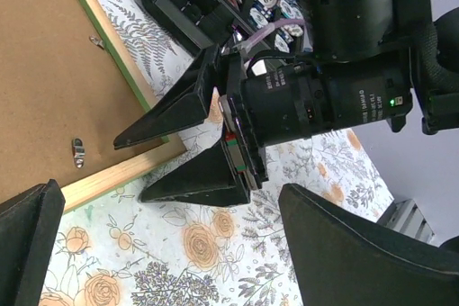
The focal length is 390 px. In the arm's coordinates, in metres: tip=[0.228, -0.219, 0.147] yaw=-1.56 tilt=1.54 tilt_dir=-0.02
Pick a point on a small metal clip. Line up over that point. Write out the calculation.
Small metal clip: pixel (77, 151)
Spot straight below the gripper: (35, 275)
Error right in the picture ~ 0.009 m
Error up in the picture ~ 0.092 m
Picture right, in the arm's axes = (cos(yaw), sin(yaw)) = (cos(-1.56), sin(-1.56)) = (0.011, -1.000)
Picture up, in the arm's axes = (-sin(yaw), cos(yaw)) = (1.000, 0.011)
Move = error right * picture right + error up * picture up = 0.009 * (0.011, -1.000) + 0.092 * (1.000, 0.011) = (0.092, -0.008) m
New position = tip + move = (0.228, -0.219) + (0.092, -0.008) = (0.320, -0.227) m
Distance to move = sqrt(0.092**2 + (-0.008)**2) = 0.092 m
Lined up before moving (within 0.02 m)? 0.092 >= 0.02, so no
